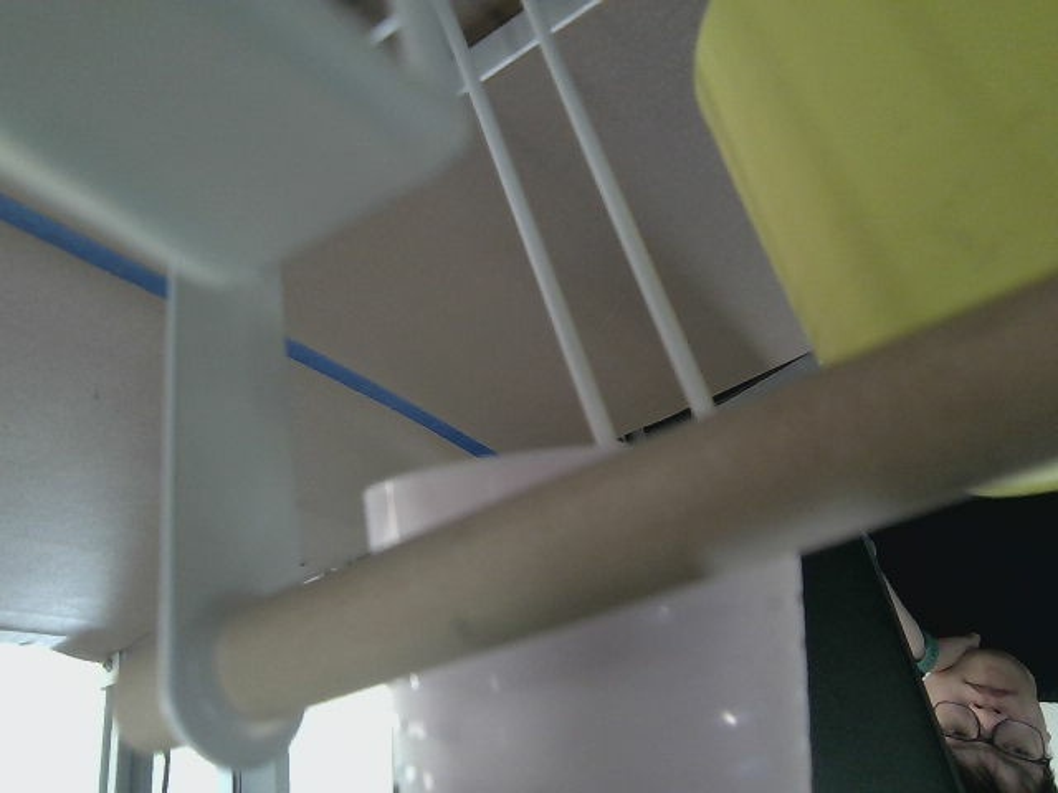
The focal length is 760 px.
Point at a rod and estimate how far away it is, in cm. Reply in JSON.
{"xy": [880, 438], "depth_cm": 5.5}
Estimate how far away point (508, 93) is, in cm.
22.7
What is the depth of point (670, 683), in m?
0.08
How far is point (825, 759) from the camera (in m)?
0.42
